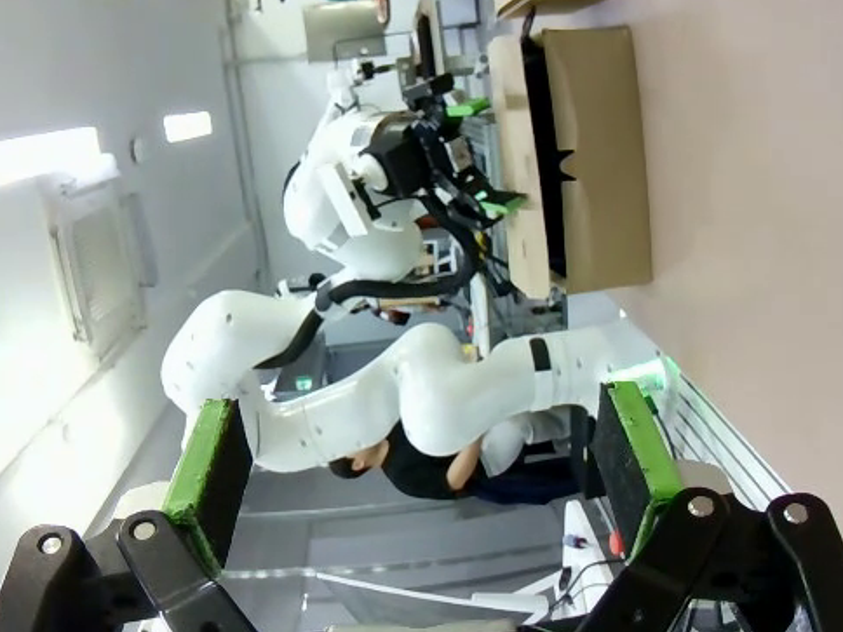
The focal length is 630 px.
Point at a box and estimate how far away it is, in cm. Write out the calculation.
Pixel: (593, 65)
Edge pixels: (559, 31), (584, 291)
Size in pixels = √((584 - 559)² + (291 - 31)²) = 261 px
True size ≈ 23.7 cm
Depth = focal length × true size / size in pixels = 630 × 23.7 / 261 = 57.2 cm
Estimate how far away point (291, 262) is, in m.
5.803
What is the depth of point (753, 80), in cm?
34.3
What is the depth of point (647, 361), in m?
0.855
